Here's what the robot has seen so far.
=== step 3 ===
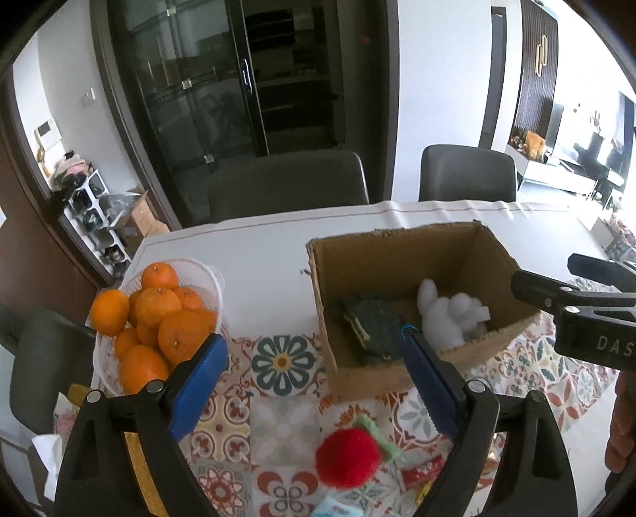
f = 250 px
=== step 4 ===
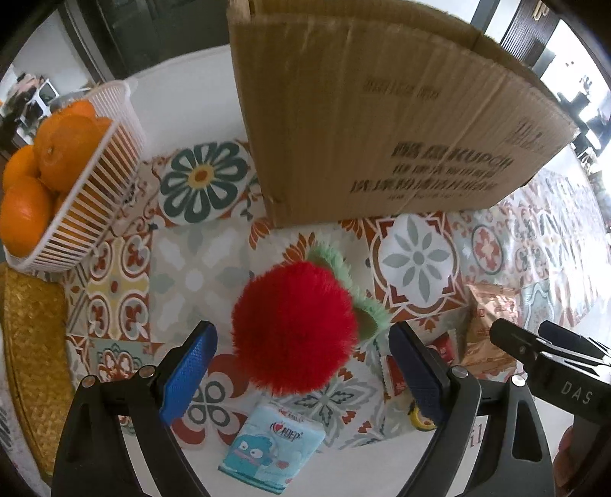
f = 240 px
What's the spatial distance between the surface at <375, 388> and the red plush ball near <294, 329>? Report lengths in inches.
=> 4.1 in
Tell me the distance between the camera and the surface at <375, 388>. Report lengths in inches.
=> 6.1 in
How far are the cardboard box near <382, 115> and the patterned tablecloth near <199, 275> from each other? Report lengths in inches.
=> 6.5 in
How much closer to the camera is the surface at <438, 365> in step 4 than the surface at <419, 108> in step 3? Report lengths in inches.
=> 37.1 in
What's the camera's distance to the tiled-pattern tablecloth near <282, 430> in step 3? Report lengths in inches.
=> 10.5 in
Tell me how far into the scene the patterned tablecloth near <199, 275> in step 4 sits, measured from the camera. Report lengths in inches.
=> 6.9 in
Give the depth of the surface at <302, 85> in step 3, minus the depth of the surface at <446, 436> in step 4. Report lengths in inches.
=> 48.4 in
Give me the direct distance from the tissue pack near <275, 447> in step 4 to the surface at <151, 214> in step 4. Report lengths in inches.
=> 8.7 in
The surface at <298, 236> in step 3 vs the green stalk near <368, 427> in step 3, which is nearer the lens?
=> the green stalk near <368, 427> in step 3
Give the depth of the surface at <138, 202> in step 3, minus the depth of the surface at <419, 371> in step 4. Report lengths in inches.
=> 43.8 in
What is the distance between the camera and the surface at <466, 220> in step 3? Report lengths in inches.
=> 19.1 in
